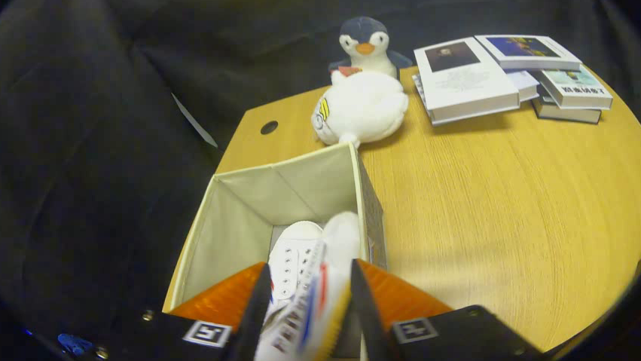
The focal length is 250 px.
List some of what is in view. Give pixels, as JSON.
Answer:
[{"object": "white shoe", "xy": [315, 310]}]

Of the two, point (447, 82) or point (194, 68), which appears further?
point (194, 68)

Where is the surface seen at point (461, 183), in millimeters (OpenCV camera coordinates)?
(218, 8, 340)

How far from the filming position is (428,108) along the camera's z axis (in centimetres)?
36.6

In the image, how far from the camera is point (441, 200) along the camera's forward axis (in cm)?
33.9

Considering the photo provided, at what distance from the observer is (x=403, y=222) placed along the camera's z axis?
1.132 feet

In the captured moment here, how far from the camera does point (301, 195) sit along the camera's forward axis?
336 millimetres

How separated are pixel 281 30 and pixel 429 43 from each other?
1.477ft

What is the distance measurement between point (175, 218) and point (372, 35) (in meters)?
0.908

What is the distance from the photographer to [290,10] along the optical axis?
542mm

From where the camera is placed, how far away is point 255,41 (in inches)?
25.06

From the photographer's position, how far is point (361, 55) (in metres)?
0.439

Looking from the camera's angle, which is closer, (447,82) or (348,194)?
(348,194)

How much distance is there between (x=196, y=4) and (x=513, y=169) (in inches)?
37.21

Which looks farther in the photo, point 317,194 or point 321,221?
point 321,221

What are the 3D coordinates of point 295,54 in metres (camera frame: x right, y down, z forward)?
(-0.074, -0.449, 0.676)

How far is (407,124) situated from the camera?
45.4 cm

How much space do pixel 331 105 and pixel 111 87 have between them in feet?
2.464
